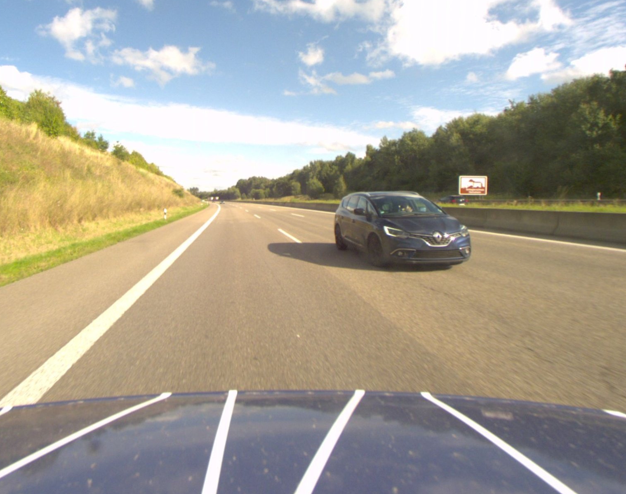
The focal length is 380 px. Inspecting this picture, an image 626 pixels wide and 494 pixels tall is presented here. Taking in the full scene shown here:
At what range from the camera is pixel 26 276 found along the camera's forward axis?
760cm

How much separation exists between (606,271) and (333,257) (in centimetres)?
546

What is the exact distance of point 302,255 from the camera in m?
11.1

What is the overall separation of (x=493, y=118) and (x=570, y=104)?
2151 cm

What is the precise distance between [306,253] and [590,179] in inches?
2088

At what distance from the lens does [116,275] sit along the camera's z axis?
7.94m

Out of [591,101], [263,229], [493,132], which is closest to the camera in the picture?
[263,229]

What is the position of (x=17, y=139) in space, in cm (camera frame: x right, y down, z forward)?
(-2233, -798, 2355)

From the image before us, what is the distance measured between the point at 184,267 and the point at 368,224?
16.3 feet

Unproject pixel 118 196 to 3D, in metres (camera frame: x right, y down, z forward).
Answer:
(-14.33, -3.61, 24.76)

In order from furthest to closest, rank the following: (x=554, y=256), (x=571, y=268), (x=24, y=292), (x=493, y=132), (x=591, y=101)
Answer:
(x=493, y=132)
(x=591, y=101)
(x=554, y=256)
(x=571, y=268)
(x=24, y=292)

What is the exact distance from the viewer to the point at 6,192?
15.0 m

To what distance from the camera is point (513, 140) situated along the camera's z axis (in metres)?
69.5

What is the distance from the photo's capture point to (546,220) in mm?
14894

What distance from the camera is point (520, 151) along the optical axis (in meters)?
69.6

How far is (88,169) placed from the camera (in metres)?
31.1

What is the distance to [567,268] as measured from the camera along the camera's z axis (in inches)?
375

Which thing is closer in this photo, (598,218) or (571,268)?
(571,268)

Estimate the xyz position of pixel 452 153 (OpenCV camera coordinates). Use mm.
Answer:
(26840, -19618, 82975)

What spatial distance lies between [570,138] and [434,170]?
88.2ft

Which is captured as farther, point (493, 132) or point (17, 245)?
point (493, 132)

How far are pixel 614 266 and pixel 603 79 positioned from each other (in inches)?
2377

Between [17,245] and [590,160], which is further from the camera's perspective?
[590,160]
